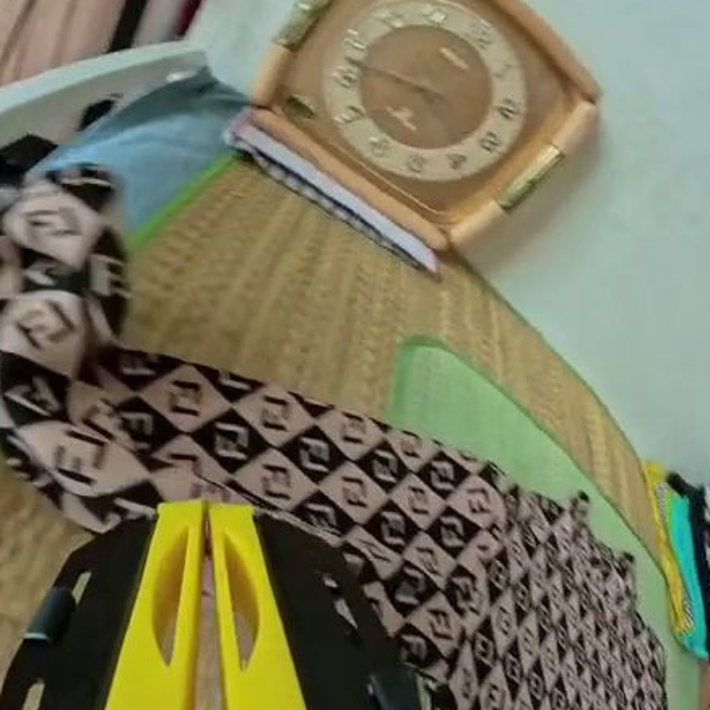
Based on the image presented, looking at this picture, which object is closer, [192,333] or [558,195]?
[192,333]

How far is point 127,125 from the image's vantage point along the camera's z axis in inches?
19.43

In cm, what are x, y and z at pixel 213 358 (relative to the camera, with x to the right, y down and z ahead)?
(-10.7, 0.0, 35.0)

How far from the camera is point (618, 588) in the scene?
57.6 cm

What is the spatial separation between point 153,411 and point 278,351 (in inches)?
5.72

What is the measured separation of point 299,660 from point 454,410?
468 millimetres

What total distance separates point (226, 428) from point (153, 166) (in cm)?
32.8

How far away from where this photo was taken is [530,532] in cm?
46.5

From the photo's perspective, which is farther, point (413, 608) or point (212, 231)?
point (212, 231)

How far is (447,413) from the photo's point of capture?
1.667ft

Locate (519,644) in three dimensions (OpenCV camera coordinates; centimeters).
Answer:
(17.2, 24.8, 36.9)

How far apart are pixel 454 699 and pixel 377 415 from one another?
0.826ft

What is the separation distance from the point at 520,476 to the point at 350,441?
0.283 metres

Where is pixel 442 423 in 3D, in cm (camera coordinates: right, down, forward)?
(9.3, 6.7, 49.2)

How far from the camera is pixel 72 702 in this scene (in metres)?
0.047

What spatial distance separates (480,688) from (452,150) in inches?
25.66

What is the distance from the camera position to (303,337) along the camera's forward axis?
43.2 centimetres

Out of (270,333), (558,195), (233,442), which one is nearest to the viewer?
(233,442)

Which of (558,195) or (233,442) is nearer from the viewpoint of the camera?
(233,442)

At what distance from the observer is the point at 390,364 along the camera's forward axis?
493 mm

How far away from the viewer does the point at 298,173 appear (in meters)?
0.596

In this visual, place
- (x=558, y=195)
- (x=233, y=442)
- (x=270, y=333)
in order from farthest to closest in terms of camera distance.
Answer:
1. (x=558, y=195)
2. (x=270, y=333)
3. (x=233, y=442)

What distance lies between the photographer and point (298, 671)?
2.60 inches
